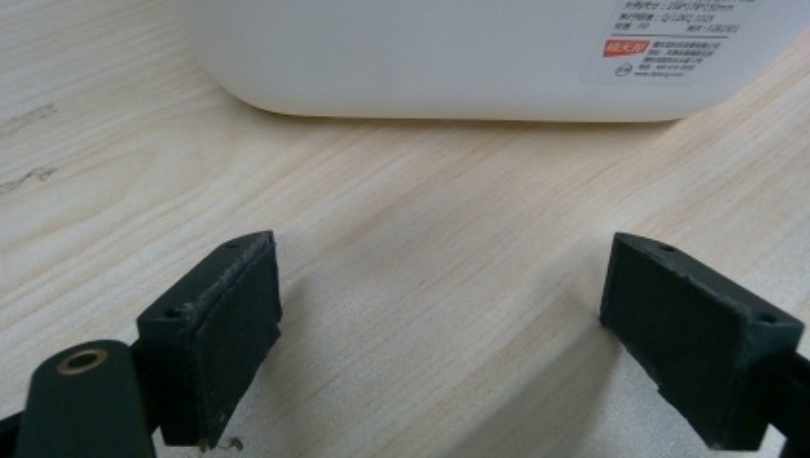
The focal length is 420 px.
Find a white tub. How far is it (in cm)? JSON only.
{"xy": [459, 58], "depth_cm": 12.9}
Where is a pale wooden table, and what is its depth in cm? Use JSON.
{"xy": [402, 220], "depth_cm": 15.0}
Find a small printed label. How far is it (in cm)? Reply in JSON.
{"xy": [669, 46], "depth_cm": 12.3}
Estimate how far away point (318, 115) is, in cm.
15.3
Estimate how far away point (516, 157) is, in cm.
16.2
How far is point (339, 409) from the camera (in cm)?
12.1
